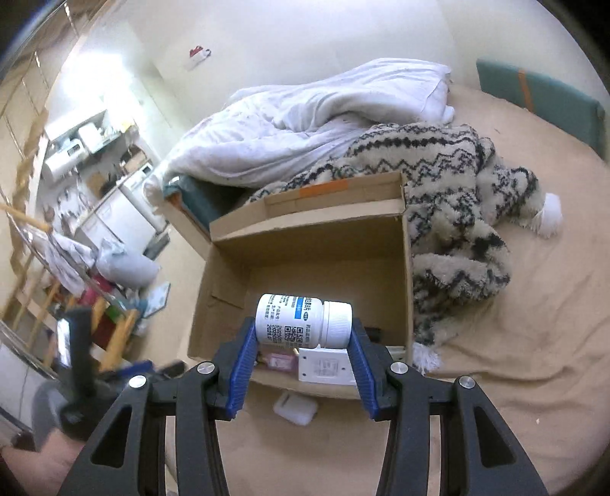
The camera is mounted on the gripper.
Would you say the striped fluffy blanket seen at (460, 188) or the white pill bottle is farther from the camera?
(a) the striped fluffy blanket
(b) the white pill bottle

a

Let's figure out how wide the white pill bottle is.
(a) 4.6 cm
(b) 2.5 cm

b

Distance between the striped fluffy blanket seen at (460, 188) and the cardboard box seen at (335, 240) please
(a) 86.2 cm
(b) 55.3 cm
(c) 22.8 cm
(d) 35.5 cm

c

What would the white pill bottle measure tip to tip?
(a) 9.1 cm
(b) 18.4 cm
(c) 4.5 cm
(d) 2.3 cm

c

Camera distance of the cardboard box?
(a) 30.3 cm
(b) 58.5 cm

a

